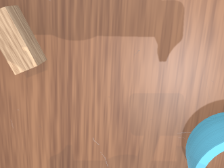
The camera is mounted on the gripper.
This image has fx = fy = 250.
the surface at (110, 41)–the block seen at (14, 38) distance = 8.3 cm.
measured depth of the block seen at (14, 38) = 23.2 cm.
the surface at (19, 63) depth (from camera) = 24.0 cm.
farther item, the surface at (131, 142) vs the surface at (206, 59) = The surface at (131, 142).
